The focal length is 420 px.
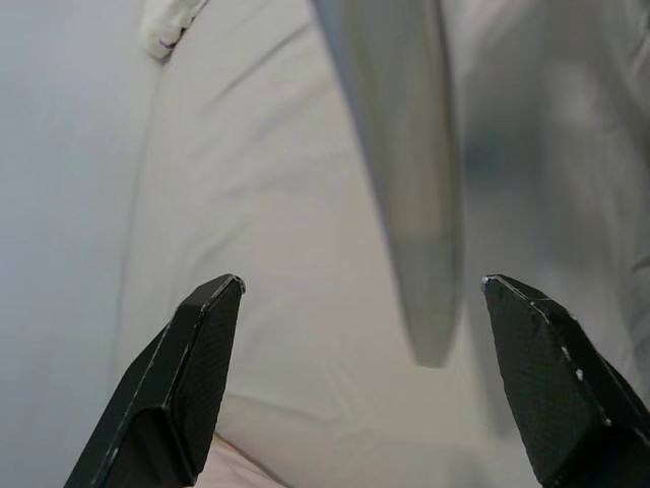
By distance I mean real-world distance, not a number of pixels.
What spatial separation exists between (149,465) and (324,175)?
372 mm

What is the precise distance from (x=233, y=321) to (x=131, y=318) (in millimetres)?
837

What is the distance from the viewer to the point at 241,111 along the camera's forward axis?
59.3 centimetres

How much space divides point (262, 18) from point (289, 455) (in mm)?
585

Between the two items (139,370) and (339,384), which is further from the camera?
(339,384)

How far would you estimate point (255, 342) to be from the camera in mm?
487

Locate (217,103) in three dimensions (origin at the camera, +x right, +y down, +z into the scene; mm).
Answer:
(-185, -233, 676)

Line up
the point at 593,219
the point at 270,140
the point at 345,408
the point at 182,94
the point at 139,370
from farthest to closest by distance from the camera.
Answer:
the point at 182,94, the point at 270,140, the point at 345,408, the point at 593,219, the point at 139,370

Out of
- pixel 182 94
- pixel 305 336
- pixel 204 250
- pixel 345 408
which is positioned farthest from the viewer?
pixel 182 94

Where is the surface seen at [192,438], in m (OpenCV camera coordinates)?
(-0.025, 0.036, 0.075)

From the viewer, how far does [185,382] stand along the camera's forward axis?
0.234ft

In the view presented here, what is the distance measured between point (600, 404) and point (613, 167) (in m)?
0.304

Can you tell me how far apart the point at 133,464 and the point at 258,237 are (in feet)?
1.459

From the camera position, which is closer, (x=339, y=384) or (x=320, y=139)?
(x=339, y=384)

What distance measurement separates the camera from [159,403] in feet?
0.213

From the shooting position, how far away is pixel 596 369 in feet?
0.233

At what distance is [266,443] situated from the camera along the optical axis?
0.456 m

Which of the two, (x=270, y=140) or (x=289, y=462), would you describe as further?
(x=270, y=140)

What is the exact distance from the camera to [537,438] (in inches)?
3.19

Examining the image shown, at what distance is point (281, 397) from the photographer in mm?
443

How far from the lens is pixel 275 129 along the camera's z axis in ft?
1.666

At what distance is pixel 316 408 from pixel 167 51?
2.819ft

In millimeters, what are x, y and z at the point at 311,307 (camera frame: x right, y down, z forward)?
(-18, 65, 415)
